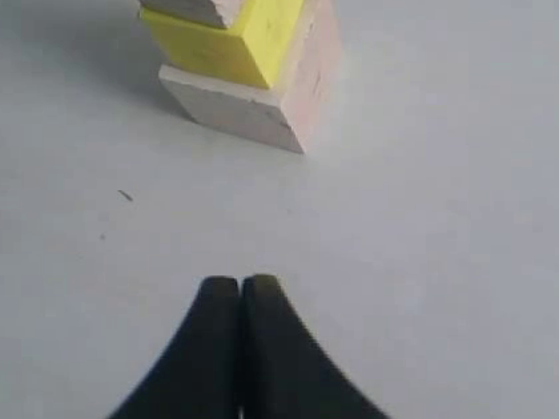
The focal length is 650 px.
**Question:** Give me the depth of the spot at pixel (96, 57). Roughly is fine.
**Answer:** 19 inches

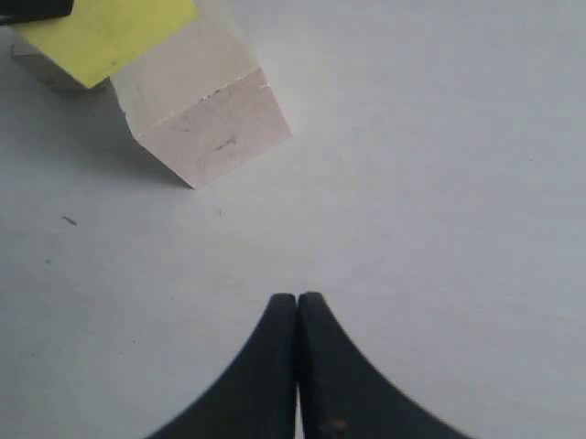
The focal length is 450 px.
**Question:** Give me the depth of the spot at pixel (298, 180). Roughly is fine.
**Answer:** 12 inches

